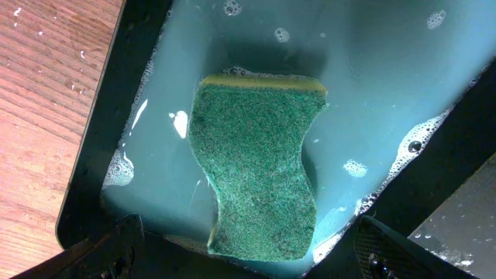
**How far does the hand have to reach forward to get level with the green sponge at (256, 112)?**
4.9 centimeters.

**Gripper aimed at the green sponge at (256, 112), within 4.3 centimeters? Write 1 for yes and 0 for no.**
1

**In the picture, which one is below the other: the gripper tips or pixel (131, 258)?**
Pixel (131, 258).

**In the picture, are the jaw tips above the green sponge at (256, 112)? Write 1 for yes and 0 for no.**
0.

